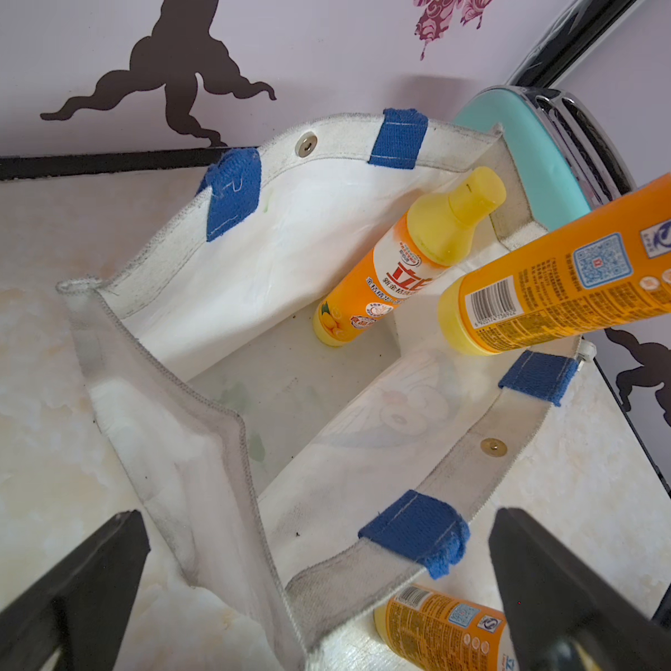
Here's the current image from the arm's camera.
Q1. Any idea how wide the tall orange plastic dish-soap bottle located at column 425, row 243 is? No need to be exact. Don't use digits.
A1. five centimetres

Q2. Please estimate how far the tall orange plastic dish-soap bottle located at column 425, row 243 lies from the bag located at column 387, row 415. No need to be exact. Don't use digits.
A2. twelve centimetres

